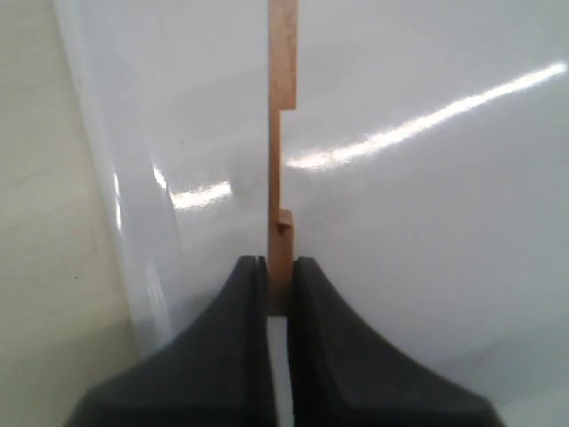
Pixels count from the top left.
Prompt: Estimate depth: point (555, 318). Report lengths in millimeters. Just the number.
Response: 152

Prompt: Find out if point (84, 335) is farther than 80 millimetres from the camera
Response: Yes

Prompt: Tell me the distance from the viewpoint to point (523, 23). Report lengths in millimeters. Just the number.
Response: 151

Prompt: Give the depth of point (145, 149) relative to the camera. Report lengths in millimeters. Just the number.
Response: 153

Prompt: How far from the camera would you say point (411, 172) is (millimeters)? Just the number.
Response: 152

